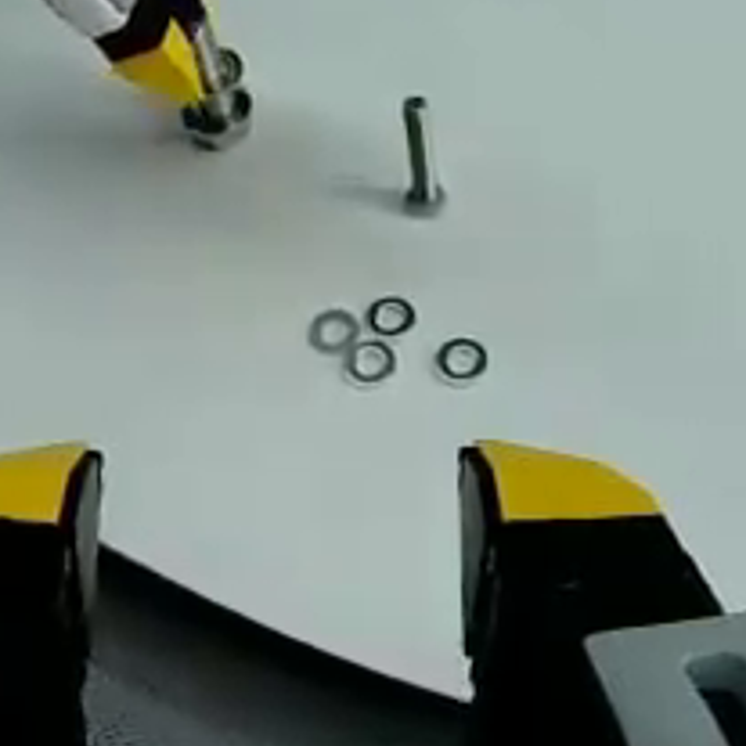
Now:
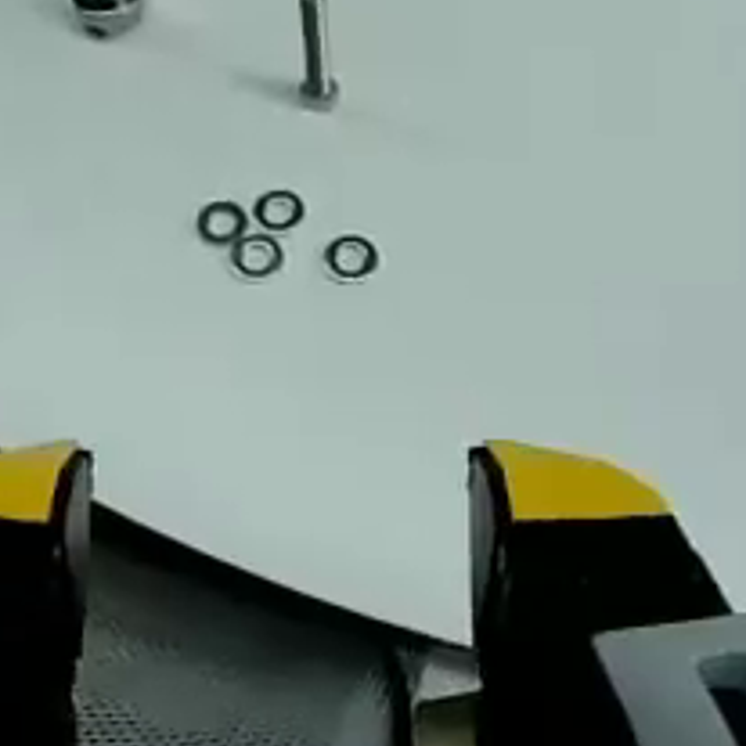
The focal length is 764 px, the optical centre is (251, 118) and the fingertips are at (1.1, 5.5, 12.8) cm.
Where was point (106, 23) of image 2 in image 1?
[216, 141]
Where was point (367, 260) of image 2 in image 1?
[477, 362]
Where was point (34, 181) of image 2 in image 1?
[148, 295]
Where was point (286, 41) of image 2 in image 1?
[391, 150]
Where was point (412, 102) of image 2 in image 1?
[515, 203]
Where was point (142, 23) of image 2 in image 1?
[249, 138]
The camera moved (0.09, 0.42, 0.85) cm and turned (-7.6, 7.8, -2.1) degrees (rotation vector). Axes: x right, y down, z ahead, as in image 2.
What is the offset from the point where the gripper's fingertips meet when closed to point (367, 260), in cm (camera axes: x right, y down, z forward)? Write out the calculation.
Match in image 1: (477, 362)
Lens distortion: too large to triangulate
Depth ≈ 26.7 cm
Right of the camera = (x - centre x) · depth / focal length = (367 - 251) · 26.7 / 764 = 4.1 cm
Down from the camera = (y - centre y) · depth / focal length = (260 - 118) · 26.7 / 764 = 5.0 cm
From the fingertips = (right, down, depth) - fingertips = (4.1, 5.0, 26.7) - (1.1, 5.5, 12.8) = (3.0, -0.5, 13.9) cm
Between the fingers? no
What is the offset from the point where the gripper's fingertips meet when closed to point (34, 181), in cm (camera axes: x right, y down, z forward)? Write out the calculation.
Match in image 1: (148, 295)
Lens distortion: small
With the camera's turn undone = (148, 295) rotated by (7.6, -7.8, 2.1) degrees = (38, 188)
Parallax in y = 188 - 181 = 7 px, too small to triangulate
Depth ≈ 30.6 cm
Right of the camera ≈ -9.0 cm
Down from the camera ≈ 2.6 cm
From the fingertips = (right, down, depth) - fingertips = (-9.0, 2.6, 30.6) - (1.1, 5.5, 12.8) = (-10.1, -2.9, 17.8) cm
Between the fingers? no
